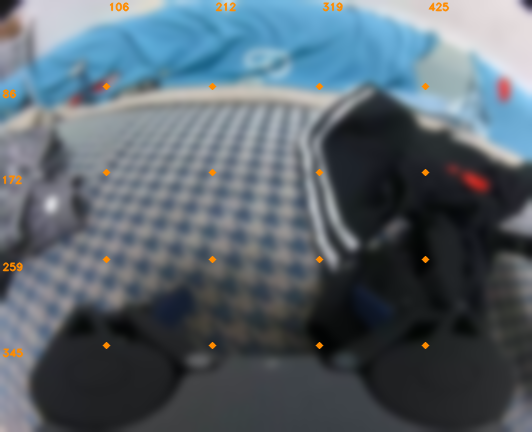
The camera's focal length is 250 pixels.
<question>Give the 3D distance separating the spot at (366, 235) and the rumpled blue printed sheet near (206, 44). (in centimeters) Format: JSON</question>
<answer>{"estimate_cm": 36.5}</answer>
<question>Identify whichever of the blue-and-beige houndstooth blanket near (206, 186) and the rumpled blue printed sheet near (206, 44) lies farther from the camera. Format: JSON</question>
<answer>{"estimate": "rumpled blue printed sheet"}</answer>
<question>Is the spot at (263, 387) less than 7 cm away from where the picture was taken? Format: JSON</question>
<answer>{"estimate": true}</answer>
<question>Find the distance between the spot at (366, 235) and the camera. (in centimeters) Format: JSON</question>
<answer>{"estimate_cm": 16.4}</answer>
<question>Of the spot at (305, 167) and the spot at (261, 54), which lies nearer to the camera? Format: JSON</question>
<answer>{"estimate": "spot at (305, 167)"}</answer>
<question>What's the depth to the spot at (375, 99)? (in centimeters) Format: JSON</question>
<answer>{"estimate_cm": 23.6}</answer>
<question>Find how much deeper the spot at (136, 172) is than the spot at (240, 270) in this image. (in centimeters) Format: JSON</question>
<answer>{"estimate_cm": 5.8}</answer>
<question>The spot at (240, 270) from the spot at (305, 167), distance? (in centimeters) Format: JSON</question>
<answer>{"estimate_cm": 11.6}</answer>
